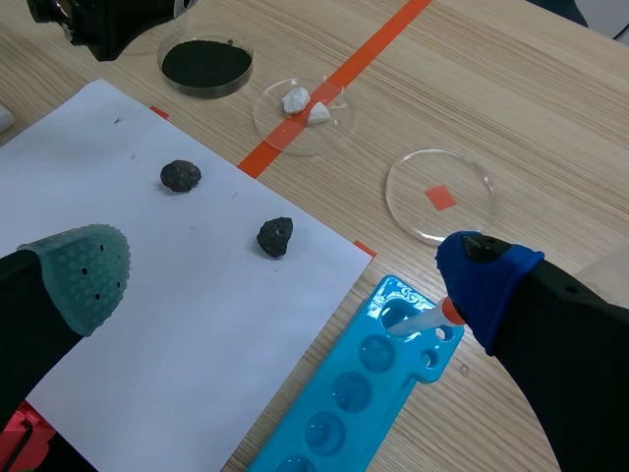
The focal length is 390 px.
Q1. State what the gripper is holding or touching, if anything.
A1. The blue-tipped finger appears to be touching the orange end of the translucent tube, but nothing is gripped between the two fingers.

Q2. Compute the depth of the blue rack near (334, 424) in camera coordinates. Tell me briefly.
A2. Its depth is about 182 mm.

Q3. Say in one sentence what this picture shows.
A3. A robot gripper's view of a wooden table with dark rocks on white paper, round clear dishes and a blue rack holding a small tube.

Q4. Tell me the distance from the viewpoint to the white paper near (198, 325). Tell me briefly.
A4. I'd estimate 265 mm.

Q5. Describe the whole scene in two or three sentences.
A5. Two dark, rough lumps sit on a sheet of white paper on a light wood-grain table marked with orange tape. Round clear dishes stand nearby, one with dark material, one with white pieces and one that looks empty. A blue plastic rack with round holes is in front, with a translucent orange-ended tube leaning in it, and black gripper fingers with teal and blue tips reach in from the sides.

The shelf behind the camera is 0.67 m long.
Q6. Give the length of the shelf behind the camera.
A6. 0.67 m

